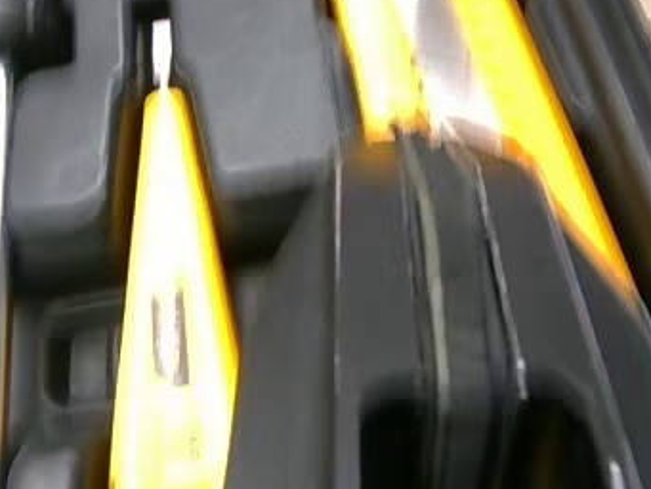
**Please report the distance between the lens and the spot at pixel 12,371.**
~100mm

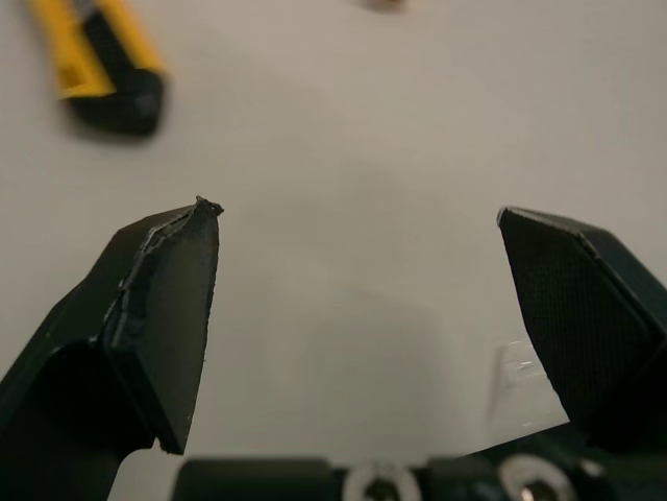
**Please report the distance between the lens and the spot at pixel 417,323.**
~116mm

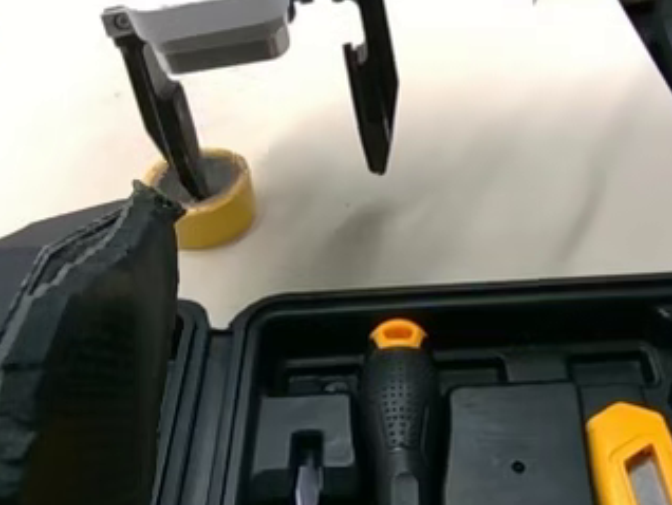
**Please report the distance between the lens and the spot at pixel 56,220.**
~82mm

